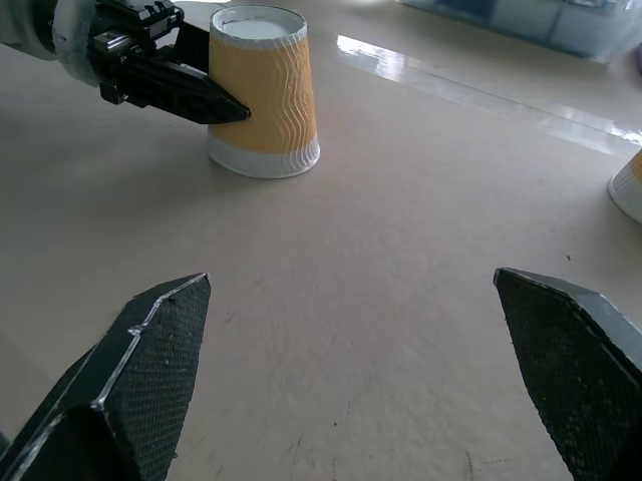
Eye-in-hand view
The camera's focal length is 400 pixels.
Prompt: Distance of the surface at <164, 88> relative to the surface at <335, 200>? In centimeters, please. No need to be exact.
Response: Looks like 12 centimetres.

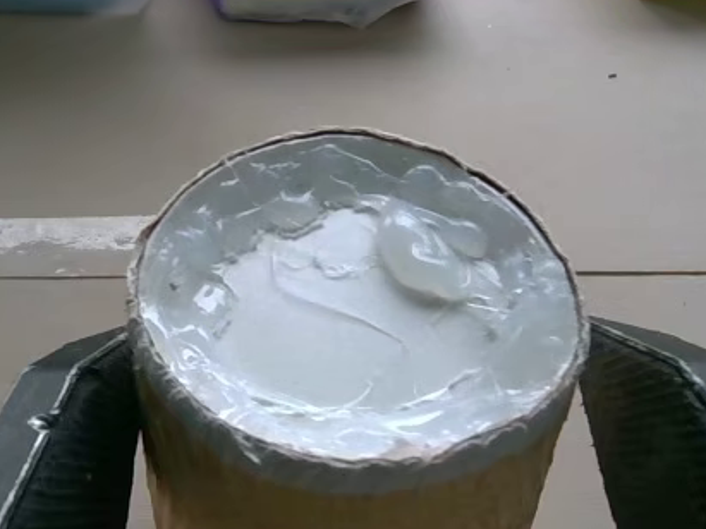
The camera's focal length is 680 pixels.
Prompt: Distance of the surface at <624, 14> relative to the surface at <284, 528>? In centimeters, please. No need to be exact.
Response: Looks like 26 centimetres.

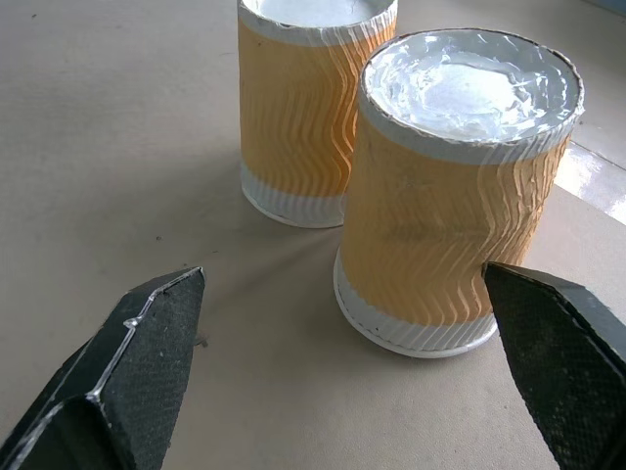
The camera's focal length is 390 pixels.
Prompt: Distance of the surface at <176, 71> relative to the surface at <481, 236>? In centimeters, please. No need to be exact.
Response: Looks like 22 centimetres.

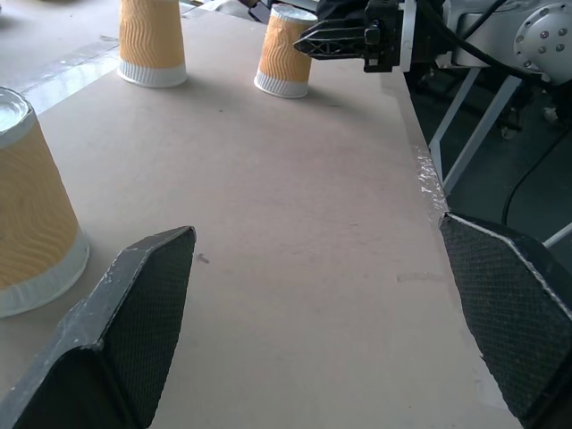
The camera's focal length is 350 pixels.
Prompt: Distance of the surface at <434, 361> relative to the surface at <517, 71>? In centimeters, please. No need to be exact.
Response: Looks like 25 centimetres.

